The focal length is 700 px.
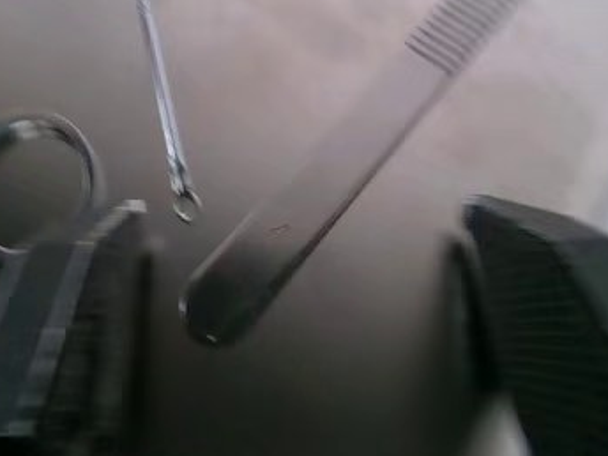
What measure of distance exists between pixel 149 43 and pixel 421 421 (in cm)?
7.7

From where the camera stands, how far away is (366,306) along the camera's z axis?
110 millimetres

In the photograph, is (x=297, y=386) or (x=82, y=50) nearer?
(x=297, y=386)

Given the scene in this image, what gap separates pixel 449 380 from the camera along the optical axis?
0.106 metres

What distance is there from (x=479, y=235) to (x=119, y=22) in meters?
0.073

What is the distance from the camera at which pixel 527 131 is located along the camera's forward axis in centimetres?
11.8

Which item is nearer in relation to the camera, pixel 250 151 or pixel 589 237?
pixel 589 237

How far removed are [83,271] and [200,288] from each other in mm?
36

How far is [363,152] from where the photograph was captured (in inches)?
4.54

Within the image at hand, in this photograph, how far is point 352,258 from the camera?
114mm

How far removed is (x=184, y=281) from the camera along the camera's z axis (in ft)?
0.358

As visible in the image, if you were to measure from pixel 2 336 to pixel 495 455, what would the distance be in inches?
2.73

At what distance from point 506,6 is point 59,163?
84 mm

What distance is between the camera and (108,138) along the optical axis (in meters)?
0.117

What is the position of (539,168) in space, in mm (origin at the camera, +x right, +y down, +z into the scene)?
(38, -10, 117)

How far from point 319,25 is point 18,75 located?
0.182 ft

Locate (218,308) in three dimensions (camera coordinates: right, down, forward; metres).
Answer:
(-0.013, 0.012, 0.107)

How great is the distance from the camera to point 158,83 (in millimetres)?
118

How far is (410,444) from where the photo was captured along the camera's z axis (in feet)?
0.331

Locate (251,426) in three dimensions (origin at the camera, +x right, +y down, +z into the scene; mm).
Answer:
(-7, 27, 95)

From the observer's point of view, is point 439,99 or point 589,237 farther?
point 439,99
